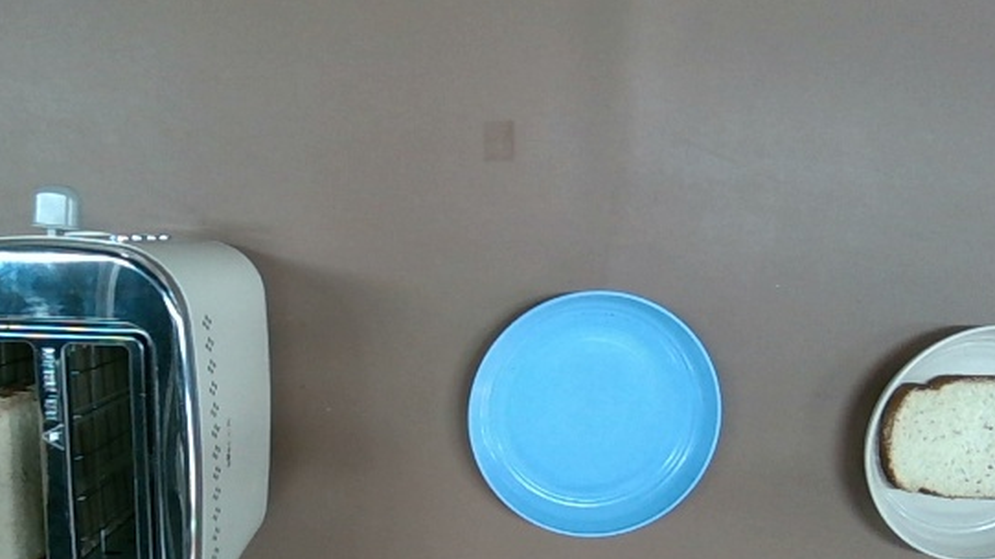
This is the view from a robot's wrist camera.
[request] Would the plate at (593, 398) make it through a 310mm-wide passage?
[reply] Yes.
[request] In terms of distance to the camera, which is greater: the toaster or the plate at (593, 398)?
[reply] The farther one is the plate.
[request] I want to know how far the slice at (960, 434) is from the camera.
[reply] 565mm, roughly.
